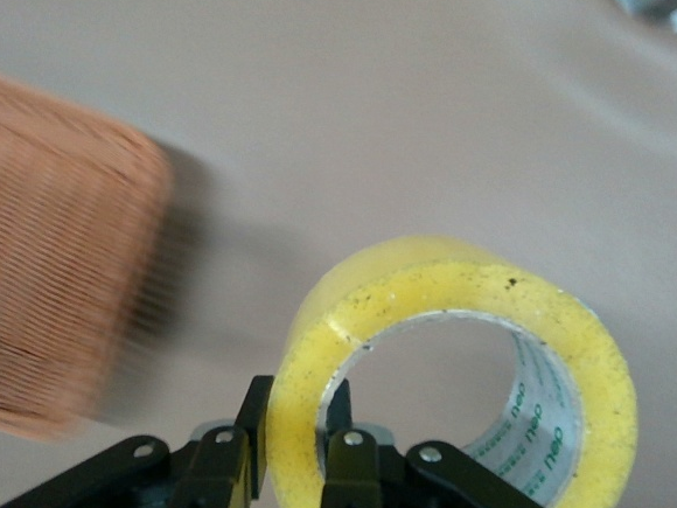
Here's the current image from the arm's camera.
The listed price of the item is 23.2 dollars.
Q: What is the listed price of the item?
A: The listed price of the item is 23.2 dollars.
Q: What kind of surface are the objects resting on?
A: A plain, light grey surface
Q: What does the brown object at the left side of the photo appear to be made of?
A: Woven wicker or a similar material
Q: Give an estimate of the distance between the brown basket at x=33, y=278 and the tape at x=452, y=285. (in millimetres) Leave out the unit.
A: 388
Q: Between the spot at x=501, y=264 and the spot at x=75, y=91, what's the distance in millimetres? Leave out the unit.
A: 396
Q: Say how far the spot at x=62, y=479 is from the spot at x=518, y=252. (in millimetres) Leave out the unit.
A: 365
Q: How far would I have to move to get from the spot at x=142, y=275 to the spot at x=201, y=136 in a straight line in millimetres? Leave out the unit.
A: 129
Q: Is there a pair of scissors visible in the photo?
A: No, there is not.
